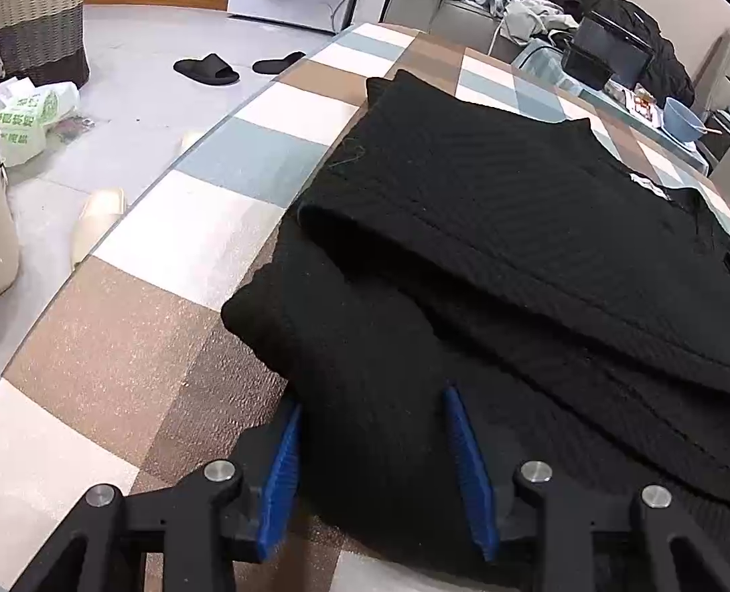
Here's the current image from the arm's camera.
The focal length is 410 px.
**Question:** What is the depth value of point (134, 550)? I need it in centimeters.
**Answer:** 6.3

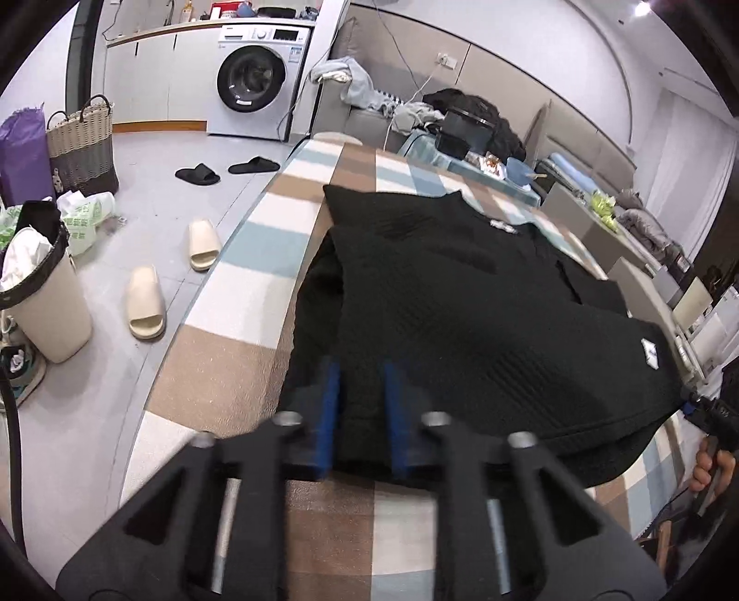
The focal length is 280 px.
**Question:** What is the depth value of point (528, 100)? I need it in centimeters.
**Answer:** 221.6

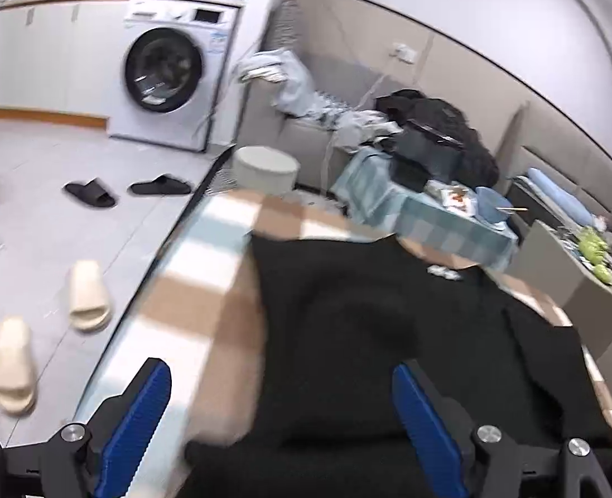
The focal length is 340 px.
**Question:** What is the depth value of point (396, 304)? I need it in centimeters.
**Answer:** 39.5

